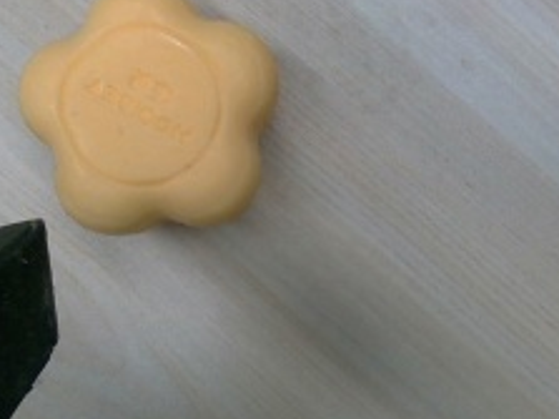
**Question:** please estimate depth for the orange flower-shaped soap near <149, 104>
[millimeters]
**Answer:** 128 mm.

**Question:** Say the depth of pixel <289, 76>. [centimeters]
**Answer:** 17 cm.

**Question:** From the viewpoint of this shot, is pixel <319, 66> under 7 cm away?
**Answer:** No.

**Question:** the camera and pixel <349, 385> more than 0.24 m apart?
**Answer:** No.

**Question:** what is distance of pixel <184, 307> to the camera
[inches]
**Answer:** 7 in.

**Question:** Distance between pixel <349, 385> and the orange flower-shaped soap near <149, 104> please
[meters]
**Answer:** 0.10 m.

